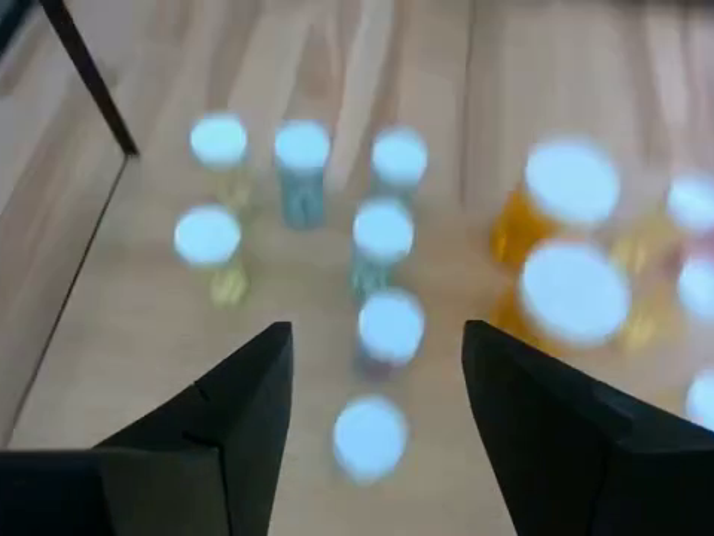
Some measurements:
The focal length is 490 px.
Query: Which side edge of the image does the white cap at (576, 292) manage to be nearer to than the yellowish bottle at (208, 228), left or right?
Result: right
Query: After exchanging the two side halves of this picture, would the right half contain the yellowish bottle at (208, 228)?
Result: yes
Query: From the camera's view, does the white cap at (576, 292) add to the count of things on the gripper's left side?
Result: no
